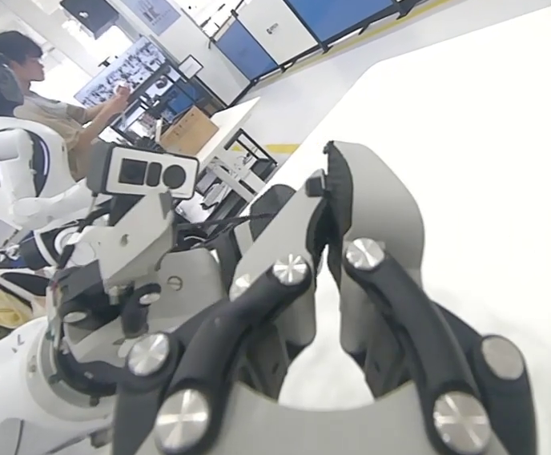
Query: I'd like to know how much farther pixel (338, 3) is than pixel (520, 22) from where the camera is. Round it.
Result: 254 cm
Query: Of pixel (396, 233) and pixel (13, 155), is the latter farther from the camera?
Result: Yep
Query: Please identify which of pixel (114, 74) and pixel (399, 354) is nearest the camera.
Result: Pixel (399, 354)
